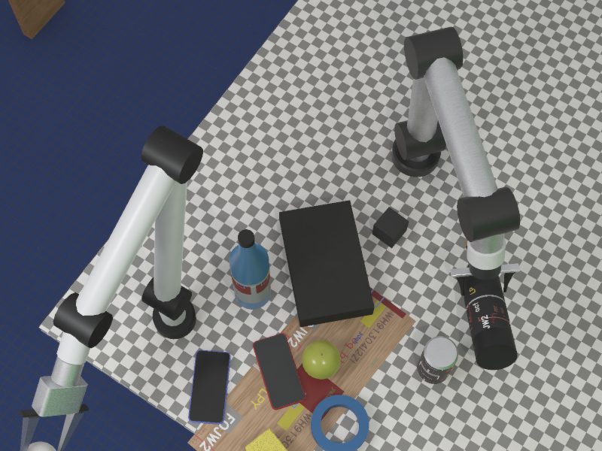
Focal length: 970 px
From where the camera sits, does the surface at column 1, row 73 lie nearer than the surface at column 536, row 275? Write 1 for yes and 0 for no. 0
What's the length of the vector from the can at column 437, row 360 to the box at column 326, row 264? 31 centimeters
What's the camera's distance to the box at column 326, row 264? 200 centimeters
